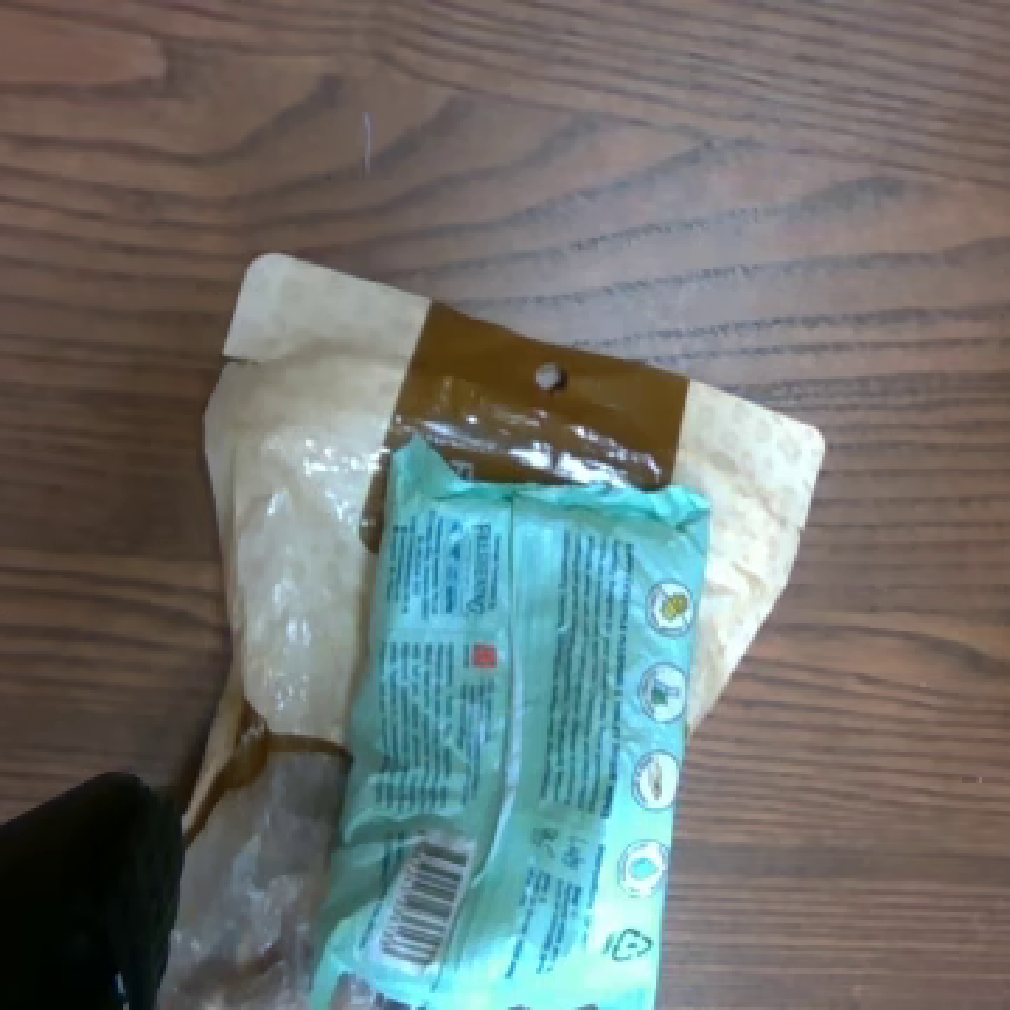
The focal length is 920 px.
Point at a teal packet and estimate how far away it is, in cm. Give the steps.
Pixel: (497, 893)
Edges: (352, 722), (684, 760)
Size in the image = √((684 - 352)² + (760 - 722)²) = 334 px
Physical size ≈ 7.4 cm
Depth = focal length × physical size / size in the image = 920 × 7.4 / 334 = 20.4 cm
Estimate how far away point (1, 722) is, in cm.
22.5
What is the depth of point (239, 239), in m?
0.218
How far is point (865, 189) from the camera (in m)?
0.243
